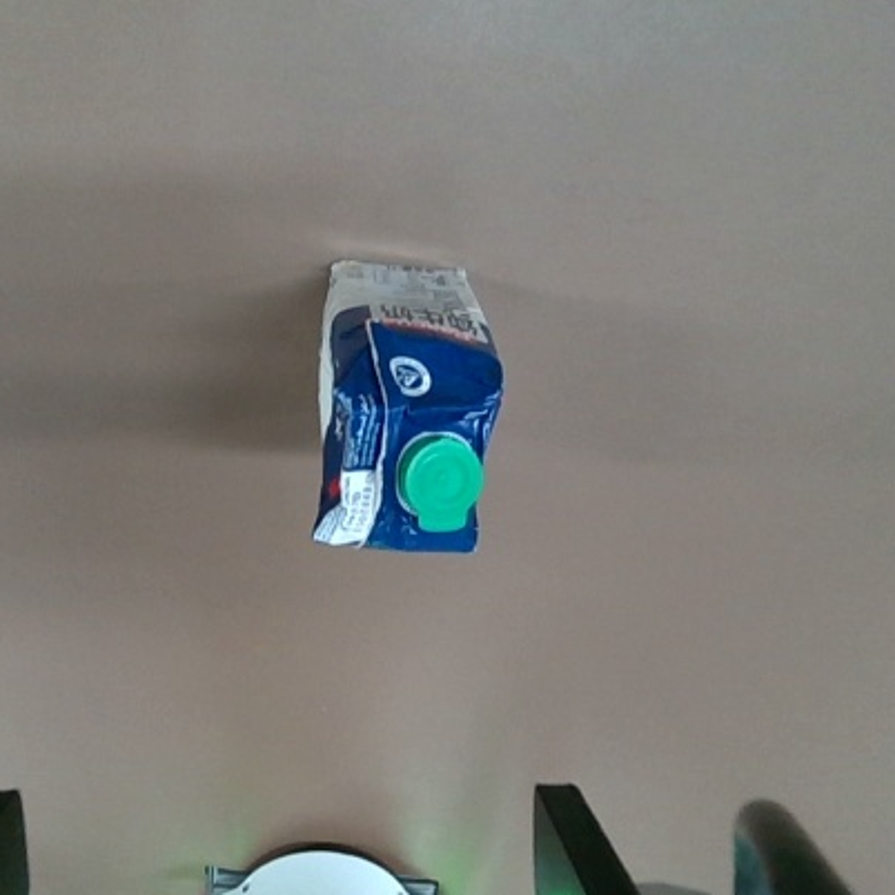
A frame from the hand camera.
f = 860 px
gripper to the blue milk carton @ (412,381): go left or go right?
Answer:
right
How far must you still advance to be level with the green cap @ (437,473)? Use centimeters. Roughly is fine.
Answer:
about 17 cm
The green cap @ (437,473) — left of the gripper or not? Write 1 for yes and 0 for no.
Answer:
0
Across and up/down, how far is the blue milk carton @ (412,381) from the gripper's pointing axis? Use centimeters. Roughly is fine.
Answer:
right 4 cm, up 8 cm
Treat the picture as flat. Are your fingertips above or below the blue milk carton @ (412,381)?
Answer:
below
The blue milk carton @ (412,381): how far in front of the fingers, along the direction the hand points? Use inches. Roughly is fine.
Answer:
about 7 in
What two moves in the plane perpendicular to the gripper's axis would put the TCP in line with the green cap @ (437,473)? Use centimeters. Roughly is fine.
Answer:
right 5 cm, up 5 cm
